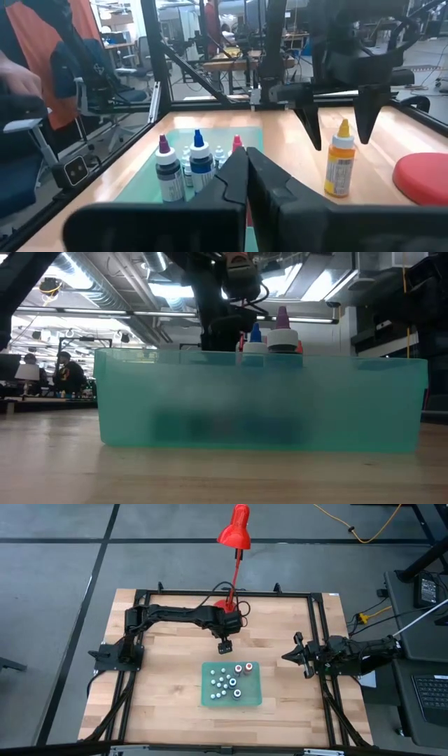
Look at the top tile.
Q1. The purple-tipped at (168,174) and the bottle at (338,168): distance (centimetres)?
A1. 24

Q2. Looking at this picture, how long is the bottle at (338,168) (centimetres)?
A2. 12

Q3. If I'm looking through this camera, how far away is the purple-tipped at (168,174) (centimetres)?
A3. 31

